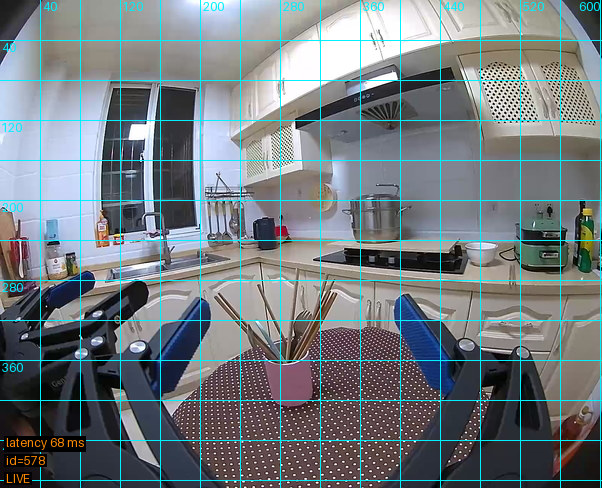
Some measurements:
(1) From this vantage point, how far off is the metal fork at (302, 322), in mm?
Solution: about 405 mm
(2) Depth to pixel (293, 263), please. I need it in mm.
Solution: about 1213 mm
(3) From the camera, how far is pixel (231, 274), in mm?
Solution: about 1302 mm
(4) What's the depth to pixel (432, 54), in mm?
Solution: about 683 mm
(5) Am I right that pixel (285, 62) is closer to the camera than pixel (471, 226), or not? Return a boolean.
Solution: false
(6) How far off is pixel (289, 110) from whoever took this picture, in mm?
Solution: about 1392 mm
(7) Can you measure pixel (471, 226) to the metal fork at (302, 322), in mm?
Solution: about 1097 mm
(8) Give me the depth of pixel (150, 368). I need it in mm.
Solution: about 62 mm
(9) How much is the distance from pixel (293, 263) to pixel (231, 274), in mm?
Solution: about 388 mm
